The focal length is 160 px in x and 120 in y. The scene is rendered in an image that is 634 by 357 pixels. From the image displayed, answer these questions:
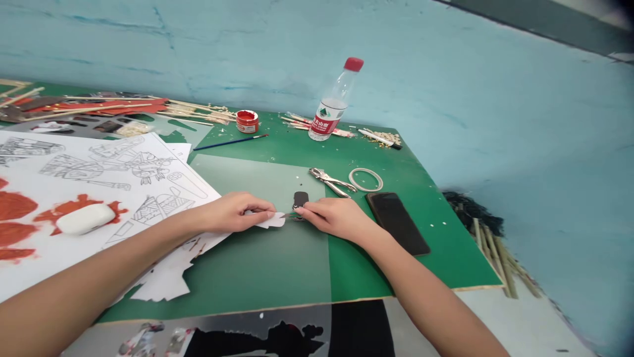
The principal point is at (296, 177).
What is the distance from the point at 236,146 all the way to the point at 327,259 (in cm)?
36.4

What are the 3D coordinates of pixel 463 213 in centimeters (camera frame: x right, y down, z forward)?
(138.5, 39.0, 128.6)

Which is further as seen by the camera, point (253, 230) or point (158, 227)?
point (253, 230)

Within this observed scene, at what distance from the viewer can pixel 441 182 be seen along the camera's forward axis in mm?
1237

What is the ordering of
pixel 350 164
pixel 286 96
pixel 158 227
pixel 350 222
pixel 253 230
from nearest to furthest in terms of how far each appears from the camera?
pixel 158 227 → pixel 350 222 → pixel 253 230 → pixel 350 164 → pixel 286 96

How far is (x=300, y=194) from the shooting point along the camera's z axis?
0.33m

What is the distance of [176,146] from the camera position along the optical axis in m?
0.35

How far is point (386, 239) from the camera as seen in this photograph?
0.25 meters

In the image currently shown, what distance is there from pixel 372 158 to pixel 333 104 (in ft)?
0.74

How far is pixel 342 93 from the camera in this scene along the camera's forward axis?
0.33 meters

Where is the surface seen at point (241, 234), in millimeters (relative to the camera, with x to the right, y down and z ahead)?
(-95, 130, 272)

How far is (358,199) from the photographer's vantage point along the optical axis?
35.8cm

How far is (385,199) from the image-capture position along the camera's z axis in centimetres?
34.8

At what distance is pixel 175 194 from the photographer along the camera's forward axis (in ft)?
0.93

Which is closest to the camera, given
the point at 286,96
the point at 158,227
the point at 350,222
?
the point at 158,227

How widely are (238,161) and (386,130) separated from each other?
585mm

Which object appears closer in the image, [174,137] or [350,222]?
[350,222]

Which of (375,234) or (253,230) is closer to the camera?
(375,234)

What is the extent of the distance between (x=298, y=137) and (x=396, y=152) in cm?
31.8

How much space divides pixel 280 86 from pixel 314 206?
18.45 inches

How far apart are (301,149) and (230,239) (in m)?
0.31

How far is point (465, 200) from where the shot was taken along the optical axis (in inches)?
53.26

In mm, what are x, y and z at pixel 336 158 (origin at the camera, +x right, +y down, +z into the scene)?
(109, -68, 421)
